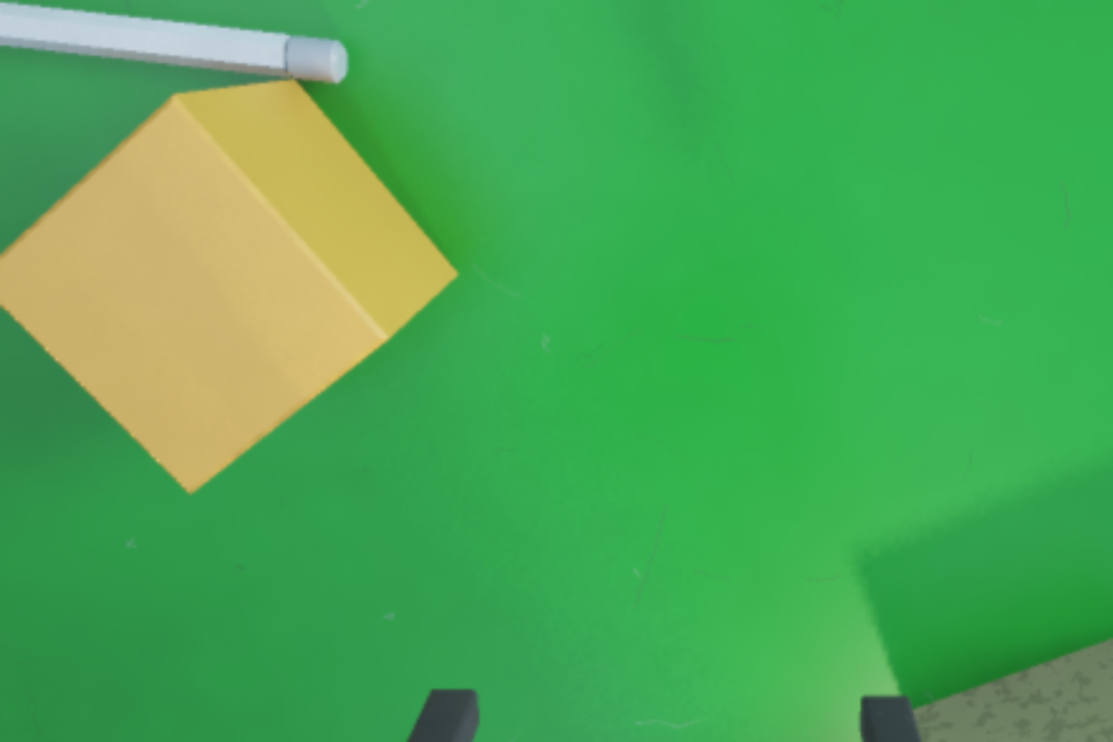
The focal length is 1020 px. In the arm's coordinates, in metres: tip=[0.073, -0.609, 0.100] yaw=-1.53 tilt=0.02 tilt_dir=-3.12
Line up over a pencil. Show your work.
Pencil: at (117, 36)
Going straight down, the gripper lands at: (682, 544)
Offset right in the image ≈ -0.112 m
Offset up in the image ≈ 0.118 m
Image right, in the arm's axes = (cos(yaw), sin(yaw)) = (cos(-1.53), sin(-1.53)) = (0.041, -0.999)
Image up, in the arm's axes = (-sin(yaw), cos(yaw)) = (0.999, 0.041)
Move = offset right * image right + offset up * image up = -0.112 * (0.041, -0.999) + 0.118 * (0.999, 0.041) = (0.113, 0.117) m
Target = tip + move = (0.073, -0.609) + (0.113, 0.117) = (0.186, -0.492) m
Length of the move = sqrt(0.113^2 + 0.117^2) = 0.163 m
Lined up before moving (within 0.02 m)? 0.163 >= 0.02, so no
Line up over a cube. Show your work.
Cube: at (218, 273)
Going straight down, the gripper lands at: (682, 544)
Offset right in the image ≈ -0.078 m
Offset up in the image ≈ 0.079 m
Image right, in the arm's axes = (cos(yaw), sin(yaw)) = (cos(-1.53), sin(-1.53)) = (0.041, -0.999)
Image up, in the arm's axes = (-sin(yaw), cos(yaw)) = (0.999, 0.041)
Move = offset right * image right + offset up * image up = -0.078 * (0.041, -0.999) + 0.079 * (0.999, 0.041) = (0.076, 0.081) m
Target = tip + move = (0.073, -0.609) + (0.076, 0.081) = (0.149, -0.528) m
Length of the move = sqrt(0.076^2 + 0.081^2) = 0.111 m
Lined up before moving (within 0.02 m)? 0.111 >= 0.02, so no
